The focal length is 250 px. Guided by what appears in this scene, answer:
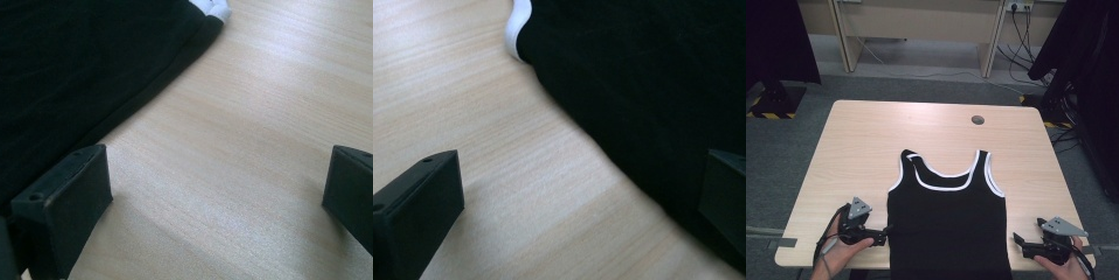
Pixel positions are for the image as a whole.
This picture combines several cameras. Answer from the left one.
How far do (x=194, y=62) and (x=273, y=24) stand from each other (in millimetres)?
65

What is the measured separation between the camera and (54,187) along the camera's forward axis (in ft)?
0.205

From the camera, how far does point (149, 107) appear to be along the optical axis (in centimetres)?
12.9

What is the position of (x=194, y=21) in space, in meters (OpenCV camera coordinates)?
(0.005, -0.076, 0.162)

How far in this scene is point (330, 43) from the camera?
157mm

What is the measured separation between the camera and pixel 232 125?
0.403ft

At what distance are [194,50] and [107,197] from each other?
9.9cm

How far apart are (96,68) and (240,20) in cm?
10.1

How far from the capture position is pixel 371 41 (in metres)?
0.158

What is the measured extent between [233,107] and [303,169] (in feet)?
0.146

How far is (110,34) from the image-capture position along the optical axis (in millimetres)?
159

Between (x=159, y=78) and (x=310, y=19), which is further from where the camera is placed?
(x=310, y=19)

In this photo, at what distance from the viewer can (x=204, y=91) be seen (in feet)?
0.444

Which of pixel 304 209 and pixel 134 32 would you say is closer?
pixel 304 209

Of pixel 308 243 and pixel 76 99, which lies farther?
pixel 76 99

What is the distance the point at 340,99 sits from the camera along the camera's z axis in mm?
131

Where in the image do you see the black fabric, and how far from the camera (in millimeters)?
(46, 76), 139 millimeters

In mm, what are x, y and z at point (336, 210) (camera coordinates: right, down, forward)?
(53, 25, 87)
